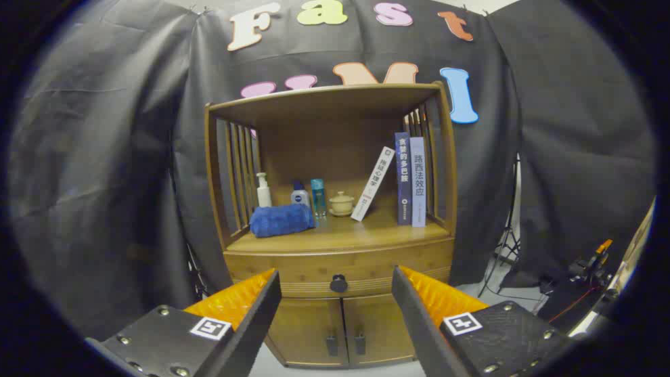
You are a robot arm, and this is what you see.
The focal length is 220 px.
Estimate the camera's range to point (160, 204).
The depth is 0.67 m.

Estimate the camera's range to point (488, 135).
The depth is 0.80 m.

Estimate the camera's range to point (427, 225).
The depth is 0.53 m.

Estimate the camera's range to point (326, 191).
The depth is 0.80 m.

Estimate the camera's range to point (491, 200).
The depth is 0.88 m.

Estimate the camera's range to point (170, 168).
The depth is 0.72 m.

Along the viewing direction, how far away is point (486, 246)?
The depth is 0.97 m.

